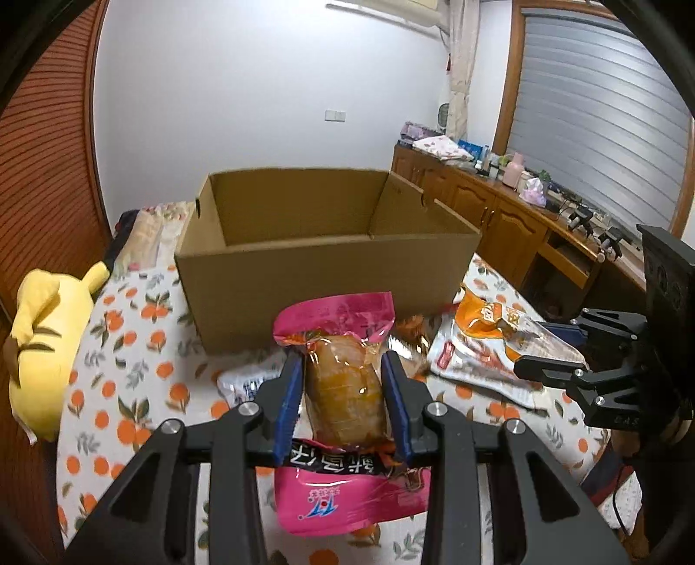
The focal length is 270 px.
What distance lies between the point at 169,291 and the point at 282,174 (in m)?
0.238

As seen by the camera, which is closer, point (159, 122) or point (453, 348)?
point (453, 348)

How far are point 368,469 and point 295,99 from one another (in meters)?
2.121

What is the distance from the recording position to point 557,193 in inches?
47.25

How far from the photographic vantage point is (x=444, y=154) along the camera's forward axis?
1584 millimetres

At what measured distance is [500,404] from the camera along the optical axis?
0.236 metres

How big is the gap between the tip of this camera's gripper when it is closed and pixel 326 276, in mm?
106

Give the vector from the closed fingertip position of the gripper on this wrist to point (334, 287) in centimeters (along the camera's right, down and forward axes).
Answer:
(-1.0, -3.6, 10.7)

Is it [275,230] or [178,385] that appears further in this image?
[275,230]

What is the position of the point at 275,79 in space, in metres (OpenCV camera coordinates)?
(-0.501, -1.485, 1.421)

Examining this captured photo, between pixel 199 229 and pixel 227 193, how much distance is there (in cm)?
13.9

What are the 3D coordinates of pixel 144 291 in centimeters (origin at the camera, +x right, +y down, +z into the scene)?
(-28.2, 0.4, 29.7)

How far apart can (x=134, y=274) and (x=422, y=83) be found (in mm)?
2485

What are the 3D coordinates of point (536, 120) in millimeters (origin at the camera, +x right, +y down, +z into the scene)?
(1310, -1155, 1204)

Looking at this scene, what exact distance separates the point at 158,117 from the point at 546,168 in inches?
105.53

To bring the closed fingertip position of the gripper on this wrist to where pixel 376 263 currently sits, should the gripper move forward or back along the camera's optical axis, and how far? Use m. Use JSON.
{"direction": "forward", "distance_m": 0.105}

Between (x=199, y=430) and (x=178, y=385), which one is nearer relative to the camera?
(x=199, y=430)

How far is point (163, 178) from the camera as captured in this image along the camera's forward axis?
1539mm

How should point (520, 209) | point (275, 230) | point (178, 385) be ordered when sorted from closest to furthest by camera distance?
point (178, 385), point (275, 230), point (520, 209)

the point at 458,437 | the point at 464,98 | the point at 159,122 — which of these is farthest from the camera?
the point at 464,98

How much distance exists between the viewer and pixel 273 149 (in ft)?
5.830

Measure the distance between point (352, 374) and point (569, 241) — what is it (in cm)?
134.7

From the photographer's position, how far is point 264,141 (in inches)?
67.15

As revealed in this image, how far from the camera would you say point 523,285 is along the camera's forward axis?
124.1 cm

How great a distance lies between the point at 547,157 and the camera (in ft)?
4.032

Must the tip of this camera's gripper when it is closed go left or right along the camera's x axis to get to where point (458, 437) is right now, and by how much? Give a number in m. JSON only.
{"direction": "right", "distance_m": 0.032}

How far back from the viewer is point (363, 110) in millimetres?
1803
